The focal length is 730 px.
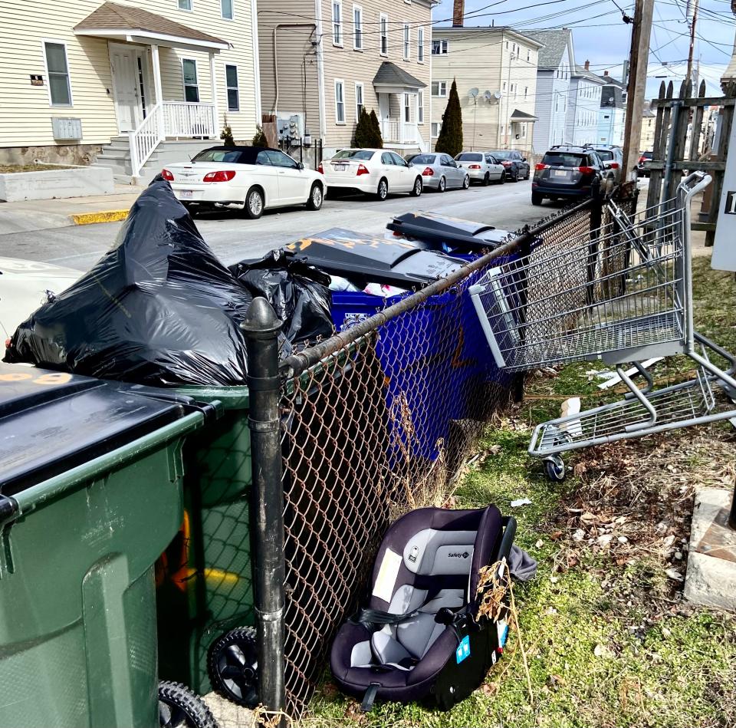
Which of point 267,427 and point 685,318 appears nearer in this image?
point 267,427

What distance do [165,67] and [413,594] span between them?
22374 mm

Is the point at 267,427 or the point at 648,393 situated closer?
the point at 267,427

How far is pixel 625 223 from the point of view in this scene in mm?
3842

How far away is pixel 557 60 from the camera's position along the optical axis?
5909 cm

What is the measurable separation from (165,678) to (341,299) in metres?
2.17

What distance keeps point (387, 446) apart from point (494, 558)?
0.90 meters

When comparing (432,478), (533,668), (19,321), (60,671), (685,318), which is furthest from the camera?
(19,321)

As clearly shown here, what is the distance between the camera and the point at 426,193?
26.4 metres

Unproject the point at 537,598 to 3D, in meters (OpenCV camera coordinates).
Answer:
(0.66, 0.91, 2.82)

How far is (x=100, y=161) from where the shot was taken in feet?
64.4

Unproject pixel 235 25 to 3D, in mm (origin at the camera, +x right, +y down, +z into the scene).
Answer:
(-4480, -11454, 24734)

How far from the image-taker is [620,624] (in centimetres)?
267

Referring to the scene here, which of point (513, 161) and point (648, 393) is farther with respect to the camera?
point (513, 161)

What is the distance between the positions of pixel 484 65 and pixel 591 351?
164 ft

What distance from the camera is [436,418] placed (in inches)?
148

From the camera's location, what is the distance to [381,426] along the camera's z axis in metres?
3.19

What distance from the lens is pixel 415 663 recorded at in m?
2.29

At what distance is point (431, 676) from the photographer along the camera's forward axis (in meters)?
2.12

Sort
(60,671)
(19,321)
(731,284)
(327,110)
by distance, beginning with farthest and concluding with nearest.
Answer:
(327,110) → (731,284) → (19,321) → (60,671)

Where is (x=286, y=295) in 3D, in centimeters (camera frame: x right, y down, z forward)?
(-37, -31, 330)

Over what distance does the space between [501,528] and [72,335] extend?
61.5 inches

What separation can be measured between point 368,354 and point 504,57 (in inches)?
2007
